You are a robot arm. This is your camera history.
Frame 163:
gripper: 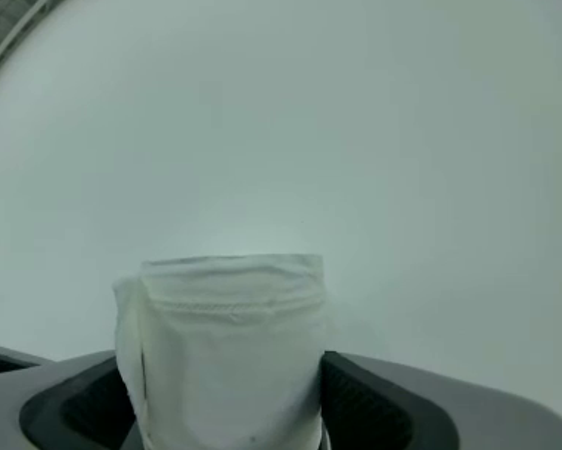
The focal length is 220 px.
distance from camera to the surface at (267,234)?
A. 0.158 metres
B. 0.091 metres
A
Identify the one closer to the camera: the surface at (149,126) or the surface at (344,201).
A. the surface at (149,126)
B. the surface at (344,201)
B
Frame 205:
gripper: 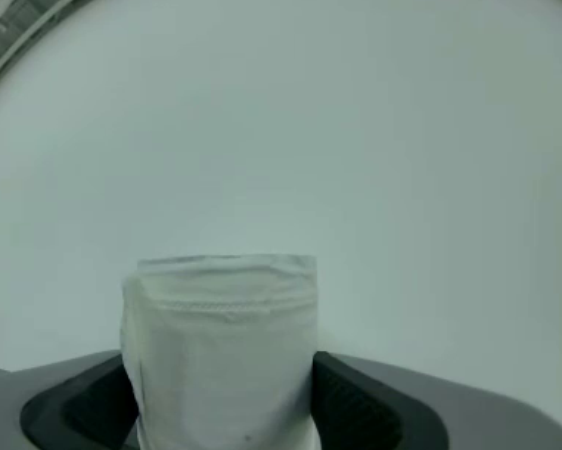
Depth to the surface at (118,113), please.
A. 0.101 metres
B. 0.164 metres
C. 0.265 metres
C
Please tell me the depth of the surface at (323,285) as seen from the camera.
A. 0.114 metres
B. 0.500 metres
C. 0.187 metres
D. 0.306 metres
C
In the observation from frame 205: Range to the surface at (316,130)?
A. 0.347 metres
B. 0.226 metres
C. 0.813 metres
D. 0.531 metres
B
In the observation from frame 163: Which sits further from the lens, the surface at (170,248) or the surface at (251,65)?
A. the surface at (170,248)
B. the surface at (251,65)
B
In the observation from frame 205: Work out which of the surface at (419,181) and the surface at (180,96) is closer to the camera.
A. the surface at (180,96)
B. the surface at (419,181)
B
